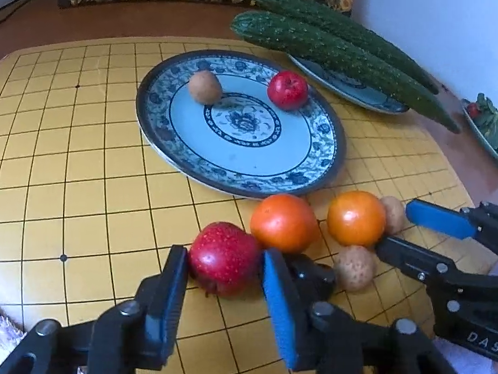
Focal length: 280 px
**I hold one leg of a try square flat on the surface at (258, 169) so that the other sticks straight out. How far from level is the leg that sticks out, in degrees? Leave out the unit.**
85

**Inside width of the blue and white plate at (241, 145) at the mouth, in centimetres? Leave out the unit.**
13.7

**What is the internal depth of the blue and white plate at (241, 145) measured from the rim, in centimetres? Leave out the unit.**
1.1

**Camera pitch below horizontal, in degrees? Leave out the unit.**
51

